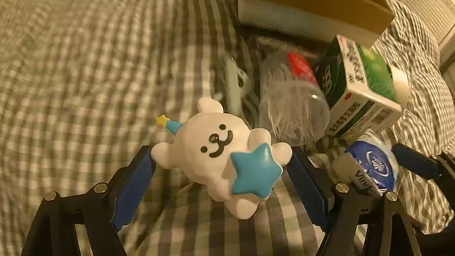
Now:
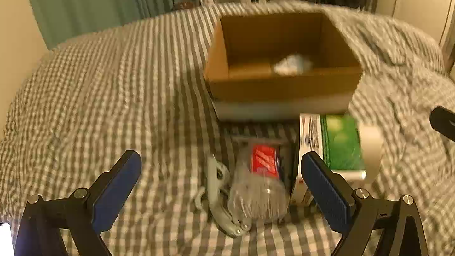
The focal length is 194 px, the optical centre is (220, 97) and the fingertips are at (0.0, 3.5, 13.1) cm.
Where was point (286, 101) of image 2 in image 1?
[320, 17]
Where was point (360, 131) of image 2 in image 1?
[391, 69]
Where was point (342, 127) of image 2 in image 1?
[375, 59]
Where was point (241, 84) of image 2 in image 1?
out of view
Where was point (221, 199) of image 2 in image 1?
[241, 109]
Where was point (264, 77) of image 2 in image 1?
out of view
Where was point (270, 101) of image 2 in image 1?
[307, 11]
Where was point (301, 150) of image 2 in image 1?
[345, 64]
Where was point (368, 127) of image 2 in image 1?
[397, 69]
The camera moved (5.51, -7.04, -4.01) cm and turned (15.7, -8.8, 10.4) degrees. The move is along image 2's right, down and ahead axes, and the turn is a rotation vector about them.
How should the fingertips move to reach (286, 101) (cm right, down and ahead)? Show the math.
Same point in image 1: (320, 17)
Lens distortion: too large to triangulate
Depth by eye ≈ 23.5 cm
Right of the camera ≈ 8.3 cm
Down from the camera ≈ 0.5 cm
From the fingertips = (right, down, depth) - fingertips = (8.3, 0.5, 23.5) - (0.0, 3.5, 13.1) = (8.3, -3.0, 10.4) cm
If I closed now, would that point be between the fingertips? no
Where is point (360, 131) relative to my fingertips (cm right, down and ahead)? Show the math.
Same point in image 1: (391, 69)
Lens distortion: too large to triangulate
Depth by eye ≈ 18.5 cm
Right of the camera ≈ 16.8 cm
Down from the camera ≈ 4.1 cm
From the fingertips = (right, down, depth) - fingertips = (16.8, 4.1, 18.5) - (0.0, 3.5, 13.1) = (16.8, 0.6, 5.4) cm
If I closed now, would that point be between the fingertips? no
